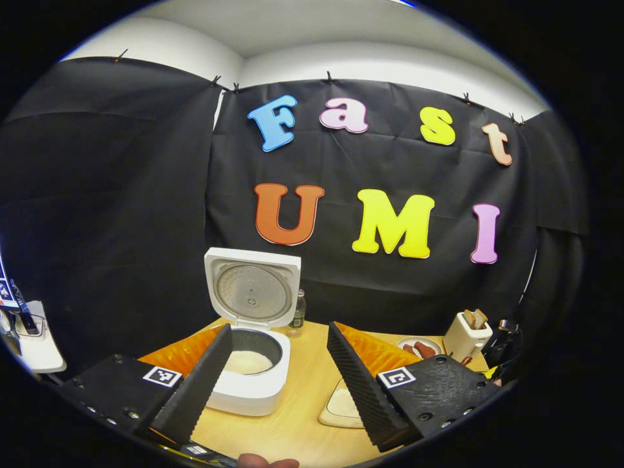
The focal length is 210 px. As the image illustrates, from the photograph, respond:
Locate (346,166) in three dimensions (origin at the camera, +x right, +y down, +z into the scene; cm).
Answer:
(14.6, -31.7, 81.2)

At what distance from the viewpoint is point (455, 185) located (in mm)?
720

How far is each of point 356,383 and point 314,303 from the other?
84.4 cm

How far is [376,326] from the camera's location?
32.91 inches

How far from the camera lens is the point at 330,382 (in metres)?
0.430

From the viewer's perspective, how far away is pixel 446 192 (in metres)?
0.736

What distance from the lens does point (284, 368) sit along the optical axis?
342 mm

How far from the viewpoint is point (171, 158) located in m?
0.684

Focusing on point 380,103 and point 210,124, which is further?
point 210,124

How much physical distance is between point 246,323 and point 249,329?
24 mm

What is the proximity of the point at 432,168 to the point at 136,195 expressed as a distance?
120.1cm

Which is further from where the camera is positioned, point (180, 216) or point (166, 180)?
point (180, 216)

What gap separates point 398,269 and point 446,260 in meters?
0.232

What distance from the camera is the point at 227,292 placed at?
1.518 ft

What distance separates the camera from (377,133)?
763 mm

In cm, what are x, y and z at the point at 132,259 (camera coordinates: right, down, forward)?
(-69.3, 11.1, 57.9)

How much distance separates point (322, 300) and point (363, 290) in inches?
7.21

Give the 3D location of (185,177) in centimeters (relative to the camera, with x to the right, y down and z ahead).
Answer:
(-55.3, -29.3, 76.7)

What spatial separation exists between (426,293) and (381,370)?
0.874 metres

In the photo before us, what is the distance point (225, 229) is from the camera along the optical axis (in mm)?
917
